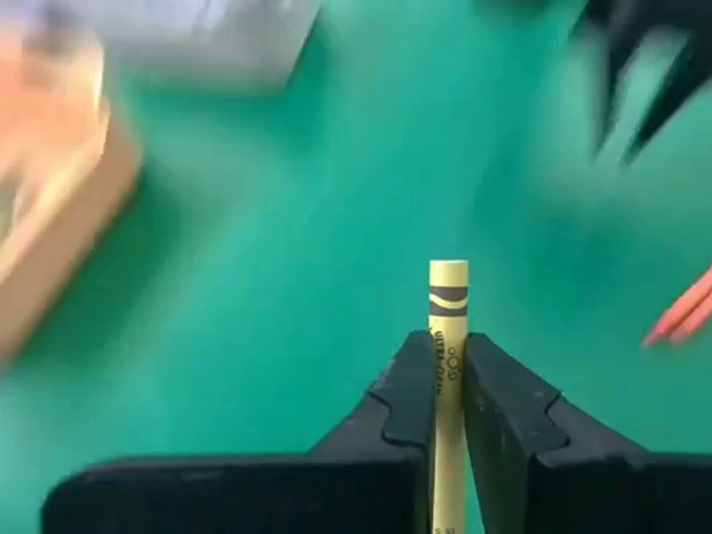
the yellow crayon seen at (445,321) camera distance: 10.1 centimetres
more remote of the point at (12,177) and the point at (622,322): the point at (12,177)
the point at (80,241) z distance from camera: 32.5 centimetres
sensor-to-point at (298,438) distance: 26.1 centimetres
farther one between the point at (645,378) and the point at (20,239): the point at (20,239)
the point at (588,95) z distance from camera: 35.1 centimetres
